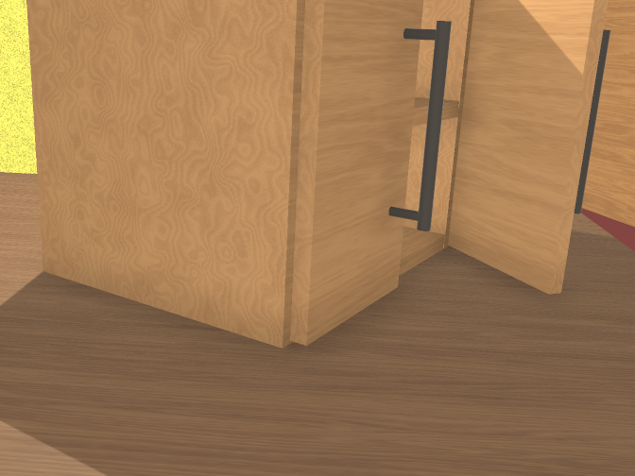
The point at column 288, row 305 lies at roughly 50 cm from the camera.
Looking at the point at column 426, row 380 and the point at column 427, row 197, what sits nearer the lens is the point at column 426, row 380.
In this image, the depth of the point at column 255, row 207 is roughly 48 cm.
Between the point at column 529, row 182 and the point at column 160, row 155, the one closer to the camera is the point at column 160, row 155.
